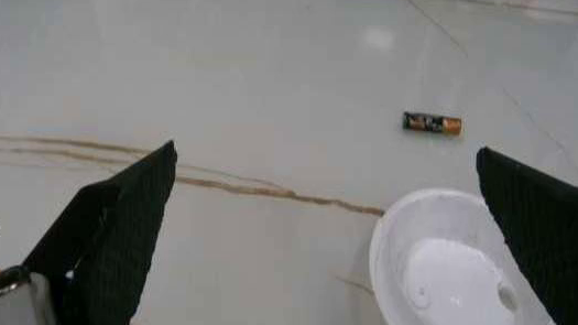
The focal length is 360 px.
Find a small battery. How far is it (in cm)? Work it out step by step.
Pixel: (422, 121)
Edges: (403, 119), (460, 127)
Apparent span = sqrt((460 - 403)^2 + (127 - 119)^2) = 58 px
True span ≈ 4.1 cm
Depth = focal length * true span / apparent span = 360 * 4.1 / 58 = 25.4 cm
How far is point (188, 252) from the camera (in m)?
0.21
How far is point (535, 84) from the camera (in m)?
0.31
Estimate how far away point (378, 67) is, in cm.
32.4
